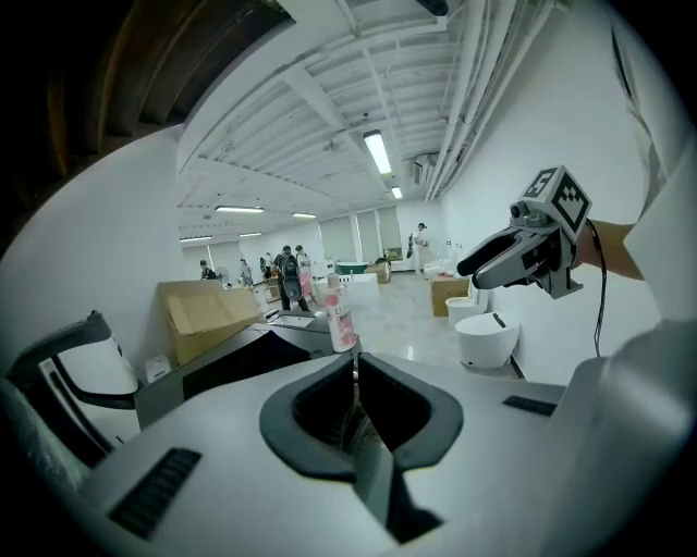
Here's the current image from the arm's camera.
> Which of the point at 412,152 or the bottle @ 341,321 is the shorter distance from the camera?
The bottle @ 341,321 is nearer.
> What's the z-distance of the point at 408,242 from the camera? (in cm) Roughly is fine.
The point at 408,242 sits about 477 cm away.
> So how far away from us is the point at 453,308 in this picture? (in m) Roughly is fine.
Roughly 2.03 m from the viewpoint.
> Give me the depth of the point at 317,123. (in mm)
That's 1462 mm.
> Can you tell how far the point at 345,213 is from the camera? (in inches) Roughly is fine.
Looks like 196 in.
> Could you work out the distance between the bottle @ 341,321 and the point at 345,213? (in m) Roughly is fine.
They're about 5.00 m apart.
